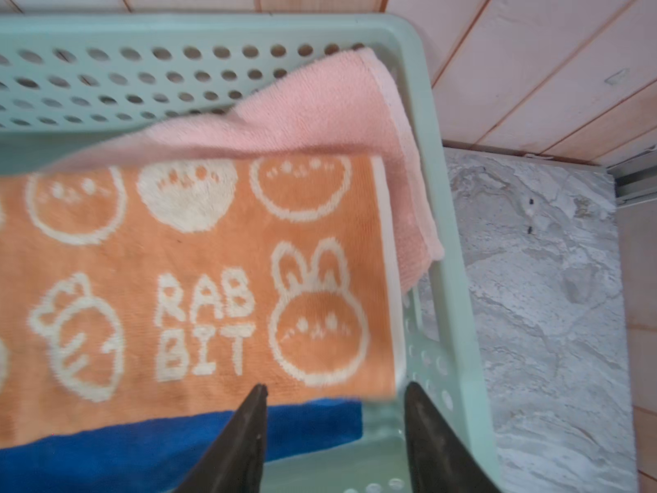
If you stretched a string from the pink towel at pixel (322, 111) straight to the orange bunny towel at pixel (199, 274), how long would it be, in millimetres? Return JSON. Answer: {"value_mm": 98}
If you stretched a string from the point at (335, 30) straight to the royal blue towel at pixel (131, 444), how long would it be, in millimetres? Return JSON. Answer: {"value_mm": 229}
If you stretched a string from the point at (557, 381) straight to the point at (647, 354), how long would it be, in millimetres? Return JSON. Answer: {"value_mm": 136}
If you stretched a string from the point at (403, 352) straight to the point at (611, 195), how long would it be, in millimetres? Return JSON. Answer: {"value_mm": 257}
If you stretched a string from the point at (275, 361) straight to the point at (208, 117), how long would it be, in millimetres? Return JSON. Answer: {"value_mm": 133}
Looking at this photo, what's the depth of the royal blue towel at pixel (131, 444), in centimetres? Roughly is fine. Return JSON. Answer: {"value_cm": 15}
